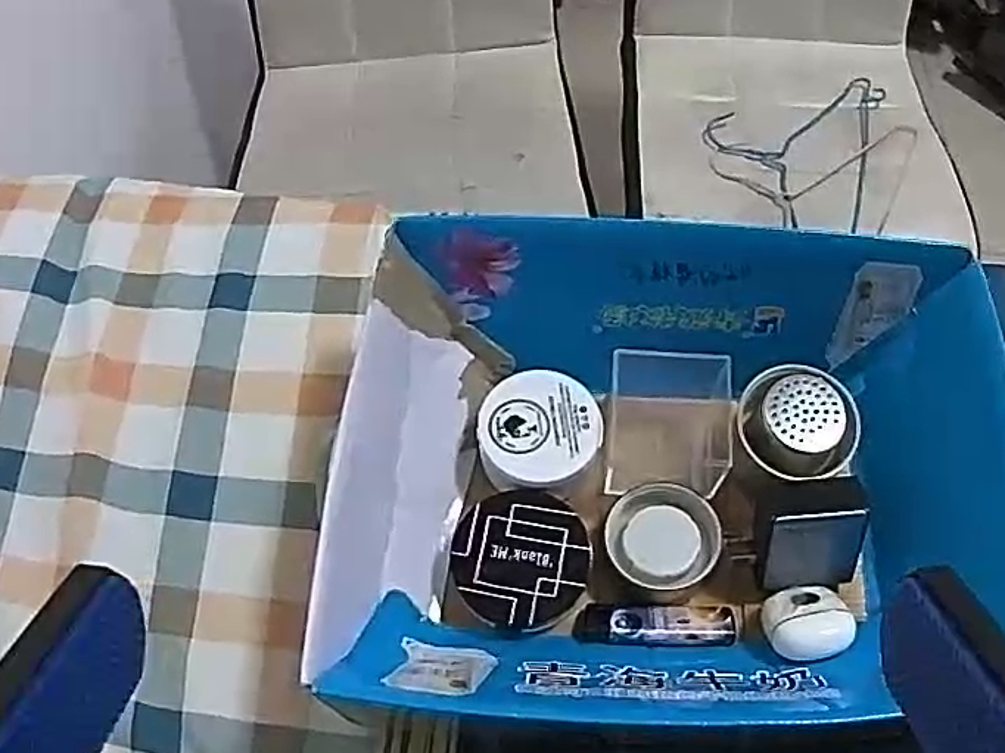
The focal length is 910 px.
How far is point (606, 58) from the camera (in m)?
1.618
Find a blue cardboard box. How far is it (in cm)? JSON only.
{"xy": [960, 397], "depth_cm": 40.8}
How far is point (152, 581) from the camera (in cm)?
43.2
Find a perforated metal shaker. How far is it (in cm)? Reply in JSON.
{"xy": [800, 422], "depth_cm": 42.1}
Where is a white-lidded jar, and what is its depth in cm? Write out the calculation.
Location: (540, 426)
Edges: (473, 430), (604, 430)
Span in the image = 604 - 473 = 131 px
Real span ≈ 6.4 cm
Depth = focal length · real span / span in the image = 910 · 6.4 / 131 = 44.5 cm
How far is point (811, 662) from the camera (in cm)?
37.6
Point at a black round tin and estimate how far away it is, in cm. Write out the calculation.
Location: (520, 562)
Edges: (451, 538), (588, 584)
Span in the image = √((588 - 451)² + (584 - 538)²) = 145 px
Real span ≈ 6.7 cm
Depth = focal length · real span / span in the image = 910 · 6.7 / 145 = 42.0 cm
